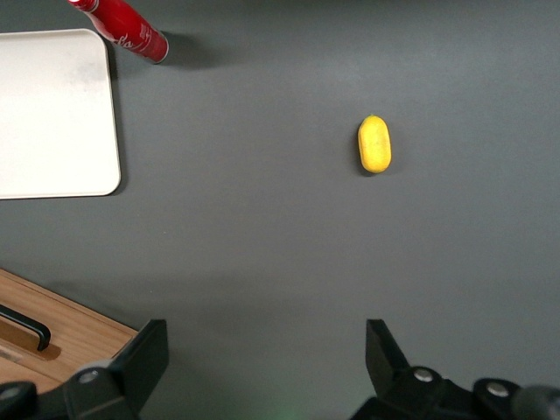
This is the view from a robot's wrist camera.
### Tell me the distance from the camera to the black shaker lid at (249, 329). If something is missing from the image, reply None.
None

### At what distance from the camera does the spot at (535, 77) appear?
Close to 0.525 meters.

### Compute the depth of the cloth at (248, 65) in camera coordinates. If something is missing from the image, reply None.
None

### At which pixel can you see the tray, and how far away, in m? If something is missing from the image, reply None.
(54, 114), 0.555 meters

